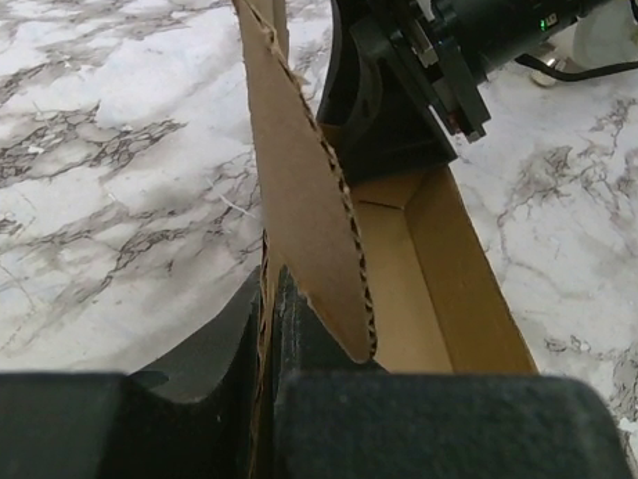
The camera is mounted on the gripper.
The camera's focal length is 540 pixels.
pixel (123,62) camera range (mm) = 377
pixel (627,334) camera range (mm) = 329
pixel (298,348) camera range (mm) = 89
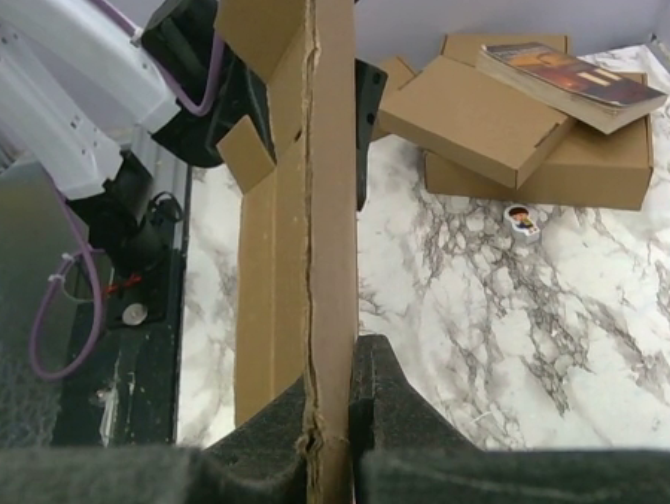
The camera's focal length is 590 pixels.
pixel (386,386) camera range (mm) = 103
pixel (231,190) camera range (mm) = 821
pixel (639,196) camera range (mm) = 653
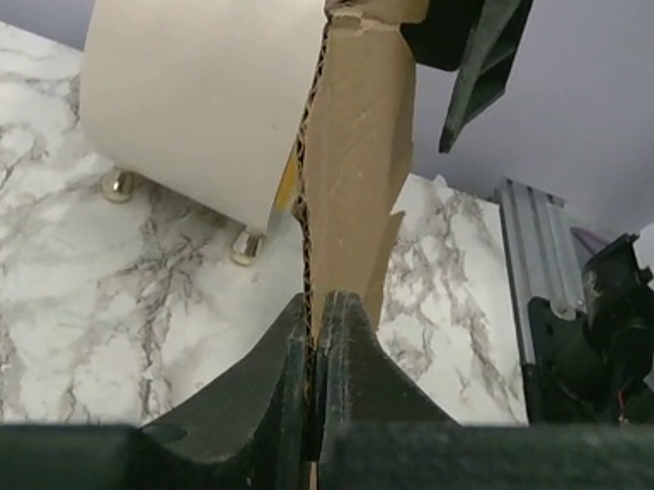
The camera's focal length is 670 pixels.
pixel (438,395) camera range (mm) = 557
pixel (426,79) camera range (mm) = 748
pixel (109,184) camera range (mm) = 586
